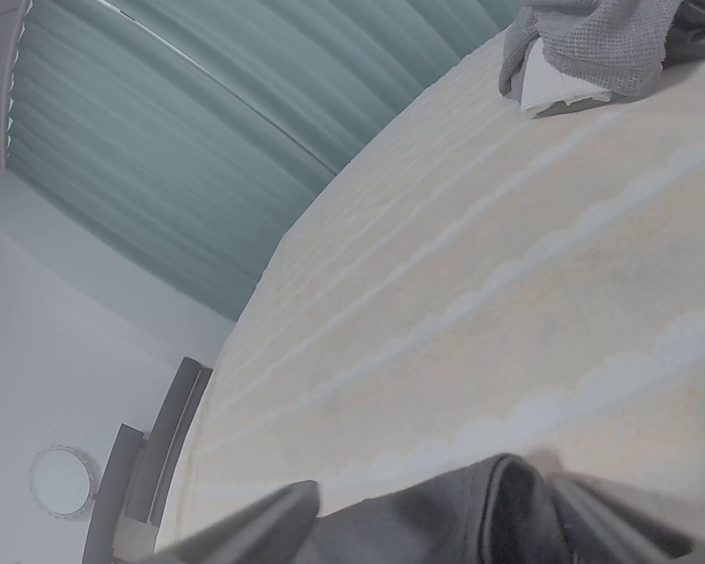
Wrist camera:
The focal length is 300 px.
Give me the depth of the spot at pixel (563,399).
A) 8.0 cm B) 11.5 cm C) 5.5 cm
A
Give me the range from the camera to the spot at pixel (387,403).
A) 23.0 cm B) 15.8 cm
B
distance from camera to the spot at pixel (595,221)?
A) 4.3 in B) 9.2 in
A
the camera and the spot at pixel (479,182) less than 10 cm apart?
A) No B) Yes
A
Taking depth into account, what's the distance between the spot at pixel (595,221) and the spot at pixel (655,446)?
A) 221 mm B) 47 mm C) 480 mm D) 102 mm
D
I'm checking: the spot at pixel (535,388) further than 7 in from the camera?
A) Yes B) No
B
